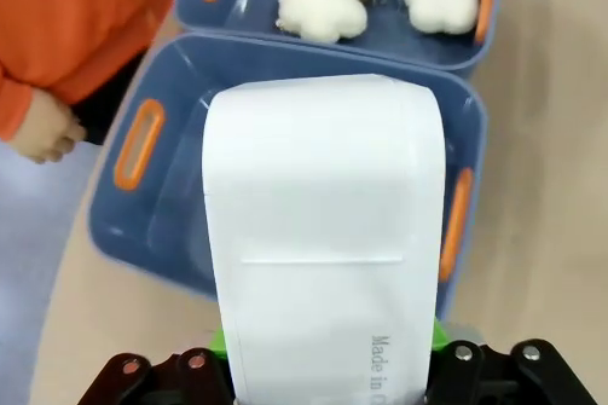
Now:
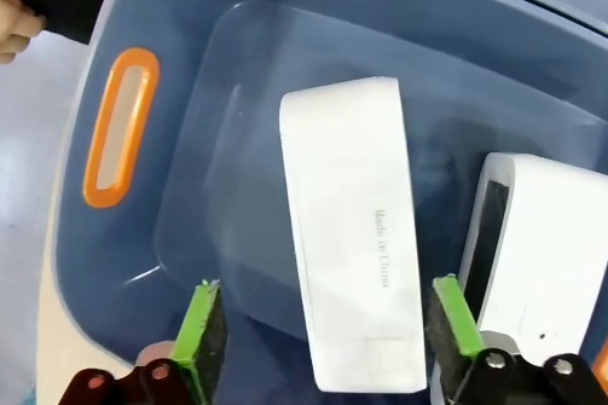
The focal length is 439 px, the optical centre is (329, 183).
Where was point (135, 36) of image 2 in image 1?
[154, 94]
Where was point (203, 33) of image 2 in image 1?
[190, 104]
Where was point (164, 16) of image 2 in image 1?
[170, 86]
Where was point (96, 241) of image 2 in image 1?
[116, 208]
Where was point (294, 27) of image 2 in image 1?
hidden
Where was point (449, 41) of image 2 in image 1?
hidden
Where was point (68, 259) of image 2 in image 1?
[99, 210]
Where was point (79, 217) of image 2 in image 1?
[110, 187]
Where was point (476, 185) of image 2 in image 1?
hidden
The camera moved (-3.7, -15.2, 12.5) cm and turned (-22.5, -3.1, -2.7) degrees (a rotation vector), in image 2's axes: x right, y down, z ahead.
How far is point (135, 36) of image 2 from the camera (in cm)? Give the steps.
Same point in image 1: (154, 94)
Lens distortion: too large to triangulate
Depth by eye ≈ 18.6 cm
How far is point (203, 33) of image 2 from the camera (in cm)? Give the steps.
Same point in image 1: (190, 104)
Lens distortion: too large to triangulate
Depth by eye ≈ 23.1 cm
